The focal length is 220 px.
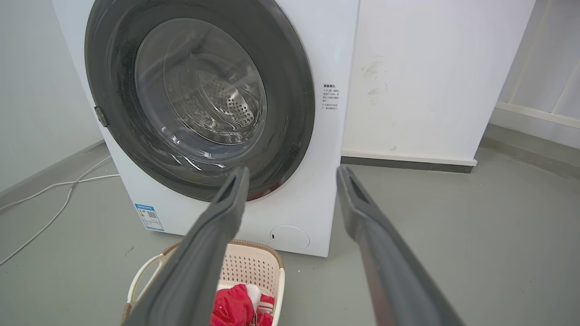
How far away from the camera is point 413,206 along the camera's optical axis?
867 mm

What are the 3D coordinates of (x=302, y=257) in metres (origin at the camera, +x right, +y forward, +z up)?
(0.047, 0.692, -0.297)

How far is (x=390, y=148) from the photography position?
3.485 feet

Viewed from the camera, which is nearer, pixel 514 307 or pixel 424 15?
pixel 514 307

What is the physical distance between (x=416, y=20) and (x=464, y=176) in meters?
0.718

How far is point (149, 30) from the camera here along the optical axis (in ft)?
1.400

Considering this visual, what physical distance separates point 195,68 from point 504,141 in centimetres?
159.8

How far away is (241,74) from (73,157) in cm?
124.2

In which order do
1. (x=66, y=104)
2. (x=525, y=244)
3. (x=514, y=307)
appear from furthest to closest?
(x=66, y=104), (x=525, y=244), (x=514, y=307)

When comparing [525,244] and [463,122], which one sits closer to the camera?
[525,244]

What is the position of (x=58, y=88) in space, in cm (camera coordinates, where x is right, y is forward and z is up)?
(-109.4, 104.1, 34.8)

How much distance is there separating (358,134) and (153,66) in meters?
0.846

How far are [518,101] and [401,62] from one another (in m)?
0.909

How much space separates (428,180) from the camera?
3.317ft

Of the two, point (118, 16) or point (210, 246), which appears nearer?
point (210, 246)

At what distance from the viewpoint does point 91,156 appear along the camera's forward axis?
1.254 m

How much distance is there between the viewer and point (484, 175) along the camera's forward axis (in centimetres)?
103.0

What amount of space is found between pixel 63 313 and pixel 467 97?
1.498m

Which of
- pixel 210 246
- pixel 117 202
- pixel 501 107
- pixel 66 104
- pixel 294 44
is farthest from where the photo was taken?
pixel 501 107

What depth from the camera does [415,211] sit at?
33.41 inches

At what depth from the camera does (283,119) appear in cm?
43.0

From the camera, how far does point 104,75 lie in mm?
463

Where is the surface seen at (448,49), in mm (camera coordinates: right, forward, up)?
(596, 818, 412)
